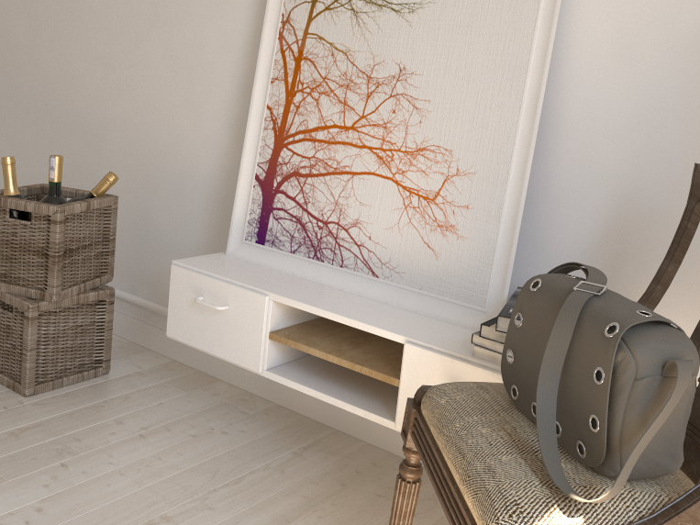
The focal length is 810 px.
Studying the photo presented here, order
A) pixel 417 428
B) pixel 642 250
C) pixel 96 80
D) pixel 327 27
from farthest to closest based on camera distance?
pixel 96 80
pixel 327 27
pixel 642 250
pixel 417 428

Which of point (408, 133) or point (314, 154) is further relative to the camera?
point (314, 154)

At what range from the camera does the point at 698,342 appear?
1314mm

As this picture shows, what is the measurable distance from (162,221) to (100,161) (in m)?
0.37

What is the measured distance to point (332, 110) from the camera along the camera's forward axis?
2.05 meters

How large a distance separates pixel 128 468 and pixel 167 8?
1393 mm

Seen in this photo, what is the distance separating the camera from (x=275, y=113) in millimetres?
2167

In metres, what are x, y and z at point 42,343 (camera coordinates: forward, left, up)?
(2.33, 0.86, -0.22)

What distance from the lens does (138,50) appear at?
2.64 metres

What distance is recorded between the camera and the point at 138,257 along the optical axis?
9.06ft

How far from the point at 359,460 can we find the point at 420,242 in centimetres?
62

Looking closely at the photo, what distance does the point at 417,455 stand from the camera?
1.47 meters

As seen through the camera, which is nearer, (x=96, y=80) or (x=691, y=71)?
(x=691, y=71)

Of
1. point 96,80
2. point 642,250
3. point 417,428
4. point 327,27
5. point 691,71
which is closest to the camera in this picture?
point 417,428

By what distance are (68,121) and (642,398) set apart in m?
2.42

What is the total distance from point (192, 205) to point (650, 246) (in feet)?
4.71

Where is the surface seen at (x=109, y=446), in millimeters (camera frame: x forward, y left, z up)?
(2099, 596, -454)

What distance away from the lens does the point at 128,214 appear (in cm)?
277

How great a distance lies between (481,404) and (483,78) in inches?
31.6

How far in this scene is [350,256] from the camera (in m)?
2.03

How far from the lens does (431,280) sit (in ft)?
6.20

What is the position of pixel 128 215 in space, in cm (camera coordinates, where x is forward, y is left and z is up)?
(277, 75, 16)

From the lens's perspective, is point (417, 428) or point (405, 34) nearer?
point (417, 428)
